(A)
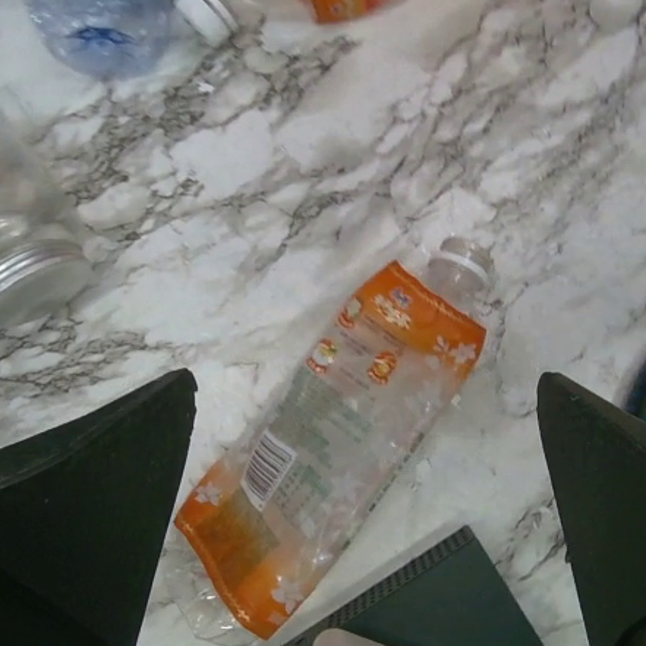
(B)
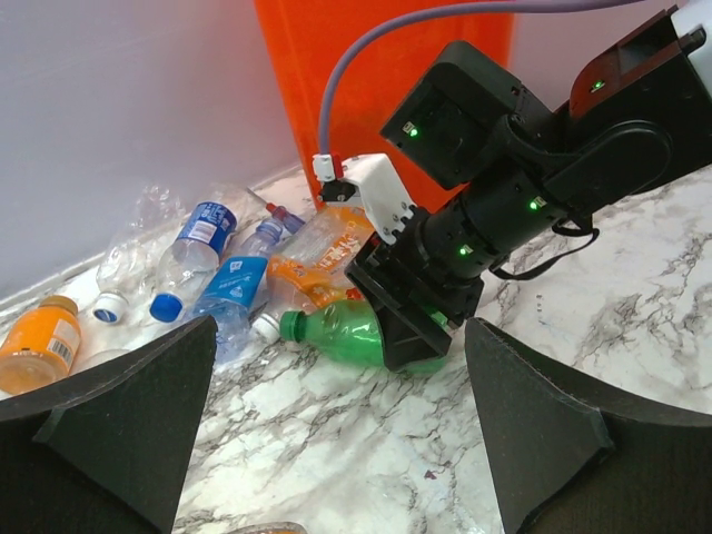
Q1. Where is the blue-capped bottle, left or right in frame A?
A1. left

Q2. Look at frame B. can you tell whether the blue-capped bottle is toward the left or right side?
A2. left

